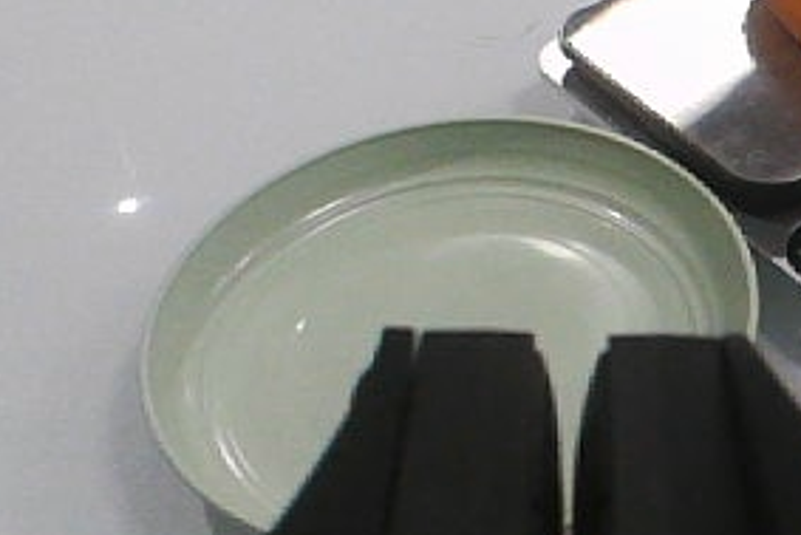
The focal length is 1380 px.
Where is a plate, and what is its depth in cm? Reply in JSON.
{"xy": [561, 233], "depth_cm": 50.3}
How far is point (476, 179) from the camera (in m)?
0.525
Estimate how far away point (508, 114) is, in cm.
57.9
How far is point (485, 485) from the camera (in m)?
0.092
